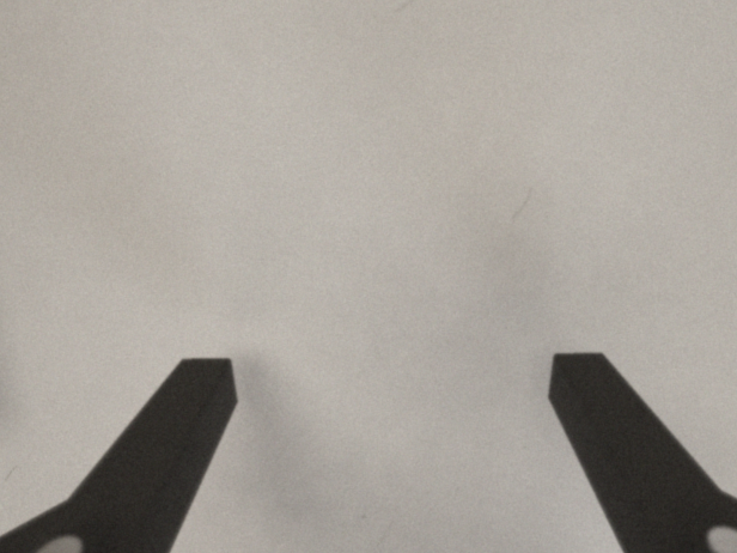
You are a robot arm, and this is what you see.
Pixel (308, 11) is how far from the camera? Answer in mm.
About 84 mm

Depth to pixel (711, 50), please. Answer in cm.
About 8 cm

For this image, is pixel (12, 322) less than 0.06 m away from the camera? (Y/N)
N

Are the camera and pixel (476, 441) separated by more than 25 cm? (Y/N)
N

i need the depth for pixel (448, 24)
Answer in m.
About 0.08 m

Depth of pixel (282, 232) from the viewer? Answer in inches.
About 4 in

